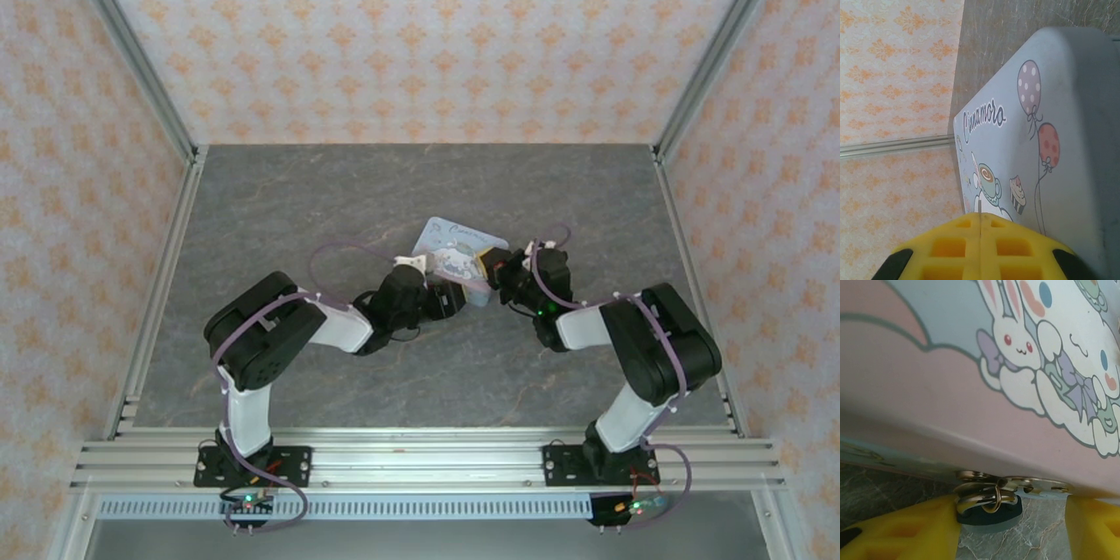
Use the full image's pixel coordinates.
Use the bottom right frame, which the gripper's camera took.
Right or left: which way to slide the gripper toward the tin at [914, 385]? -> left
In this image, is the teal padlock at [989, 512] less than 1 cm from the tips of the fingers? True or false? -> false
